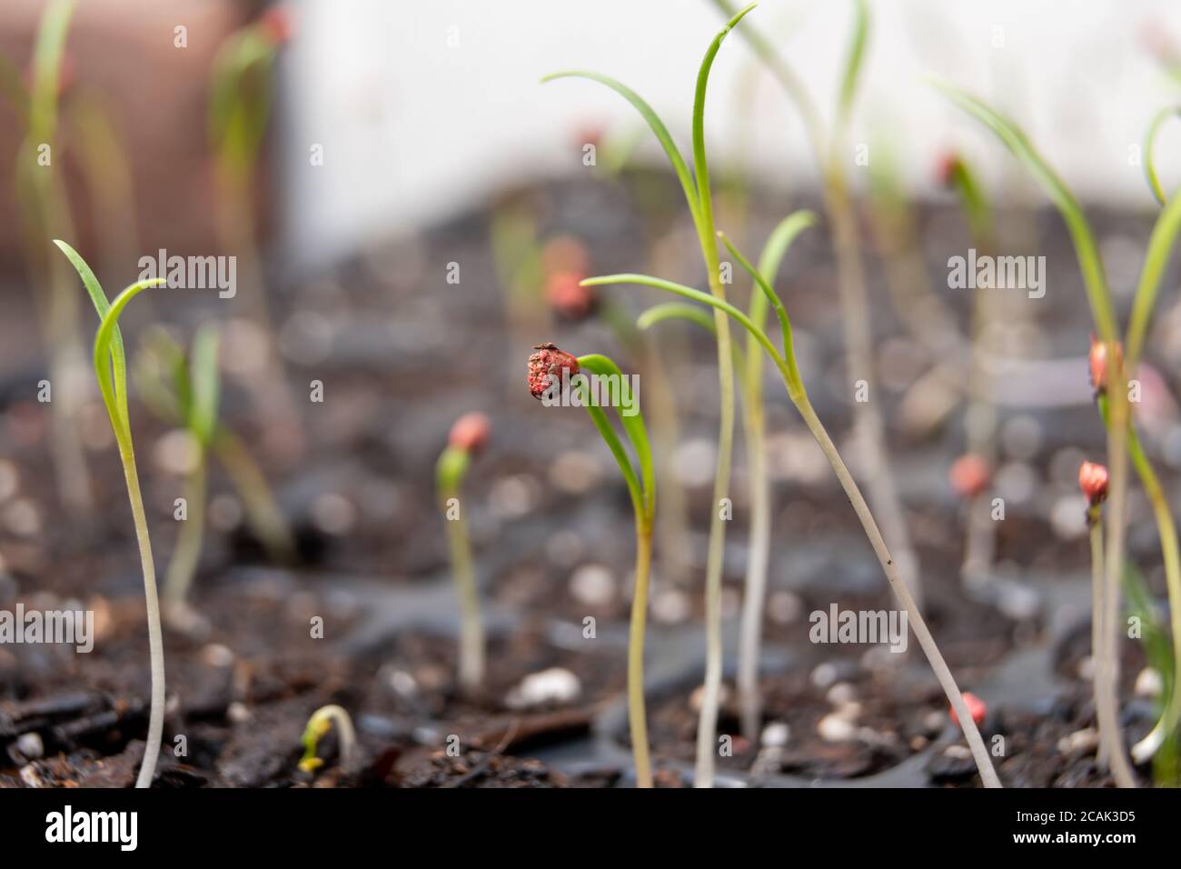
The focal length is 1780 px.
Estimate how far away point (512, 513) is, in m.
0.222
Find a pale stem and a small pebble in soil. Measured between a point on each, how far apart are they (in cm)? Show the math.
Pale stem: at (865, 373), depth ≈ 18.0 cm
Small pebble in soil: at (544, 689), depth ≈ 17.3 cm
Difference in the image plane ≈ 4.5 cm
Depth difference = 18.0 − 17.3 = 0.7 cm
Distance = √(difference in the image plane² + depth difference²) = √(4.5² + 0.7²) = 4.6 cm
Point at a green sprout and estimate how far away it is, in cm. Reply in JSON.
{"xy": [119, 424], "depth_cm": 13.3}
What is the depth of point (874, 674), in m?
0.171
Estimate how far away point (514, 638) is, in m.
0.185
